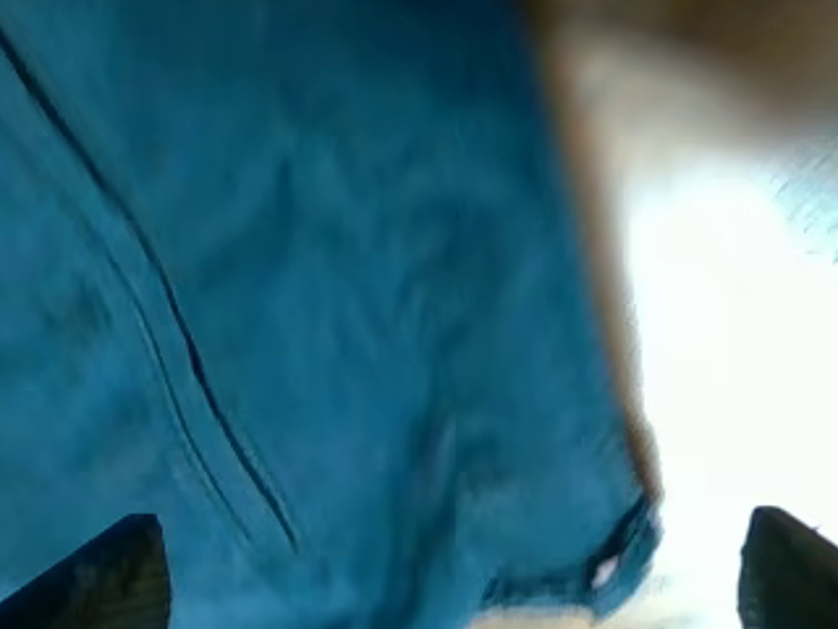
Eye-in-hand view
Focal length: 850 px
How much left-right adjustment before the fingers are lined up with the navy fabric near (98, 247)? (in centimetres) 7.2 cm left.
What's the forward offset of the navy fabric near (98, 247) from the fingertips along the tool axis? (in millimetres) 88 mm forward.
